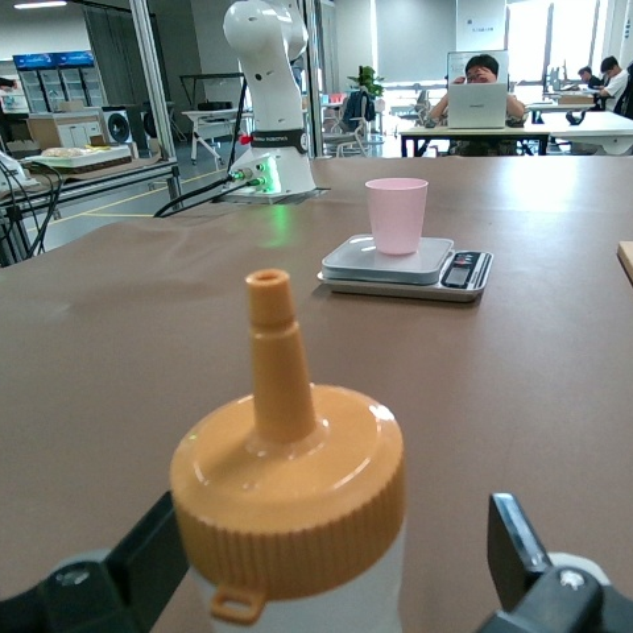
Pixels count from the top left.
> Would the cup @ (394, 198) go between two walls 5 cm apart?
no
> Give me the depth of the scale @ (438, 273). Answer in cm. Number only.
59.7
